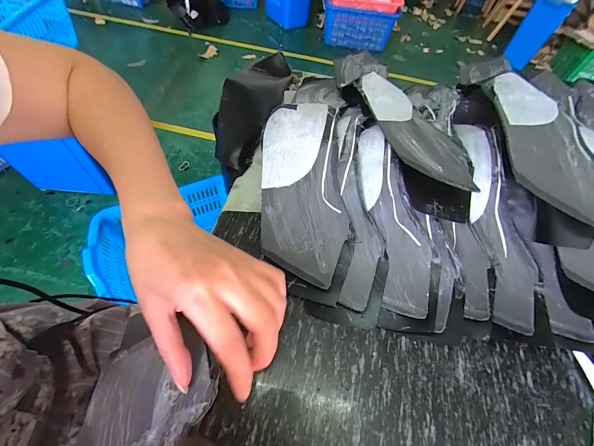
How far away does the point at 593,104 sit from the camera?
317 mm

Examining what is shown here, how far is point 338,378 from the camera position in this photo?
206mm

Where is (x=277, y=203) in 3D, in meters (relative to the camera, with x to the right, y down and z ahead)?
(-0.018, -0.019, 0.260)

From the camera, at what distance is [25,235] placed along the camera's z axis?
114.5 cm

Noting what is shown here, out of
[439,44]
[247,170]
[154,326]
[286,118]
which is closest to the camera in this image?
[154,326]

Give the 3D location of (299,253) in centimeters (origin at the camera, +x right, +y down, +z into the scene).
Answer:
(0.3, 2.7, 24.5)

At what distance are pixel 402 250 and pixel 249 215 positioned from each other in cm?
15.3

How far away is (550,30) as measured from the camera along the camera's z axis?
1.634m

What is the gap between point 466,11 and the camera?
1.858 metres

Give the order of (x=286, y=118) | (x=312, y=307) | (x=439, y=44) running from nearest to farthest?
(x=312, y=307)
(x=286, y=118)
(x=439, y=44)

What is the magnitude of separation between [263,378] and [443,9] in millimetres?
2441

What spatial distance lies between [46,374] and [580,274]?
51.2cm

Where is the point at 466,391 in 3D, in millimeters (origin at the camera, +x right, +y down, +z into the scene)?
(126, 125, 205)

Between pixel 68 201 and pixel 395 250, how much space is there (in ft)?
4.973

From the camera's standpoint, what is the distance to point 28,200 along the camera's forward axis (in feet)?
4.029

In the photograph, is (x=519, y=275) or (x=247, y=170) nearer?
(x=519, y=275)

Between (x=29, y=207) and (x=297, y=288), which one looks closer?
(x=297, y=288)

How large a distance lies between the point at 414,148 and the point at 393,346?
0.174 m

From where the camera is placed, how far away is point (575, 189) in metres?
0.219

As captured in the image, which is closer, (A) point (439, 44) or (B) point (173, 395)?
(B) point (173, 395)

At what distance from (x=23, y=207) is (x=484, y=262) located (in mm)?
1679

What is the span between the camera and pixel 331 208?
0.257m

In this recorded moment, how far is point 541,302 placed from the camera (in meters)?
0.234
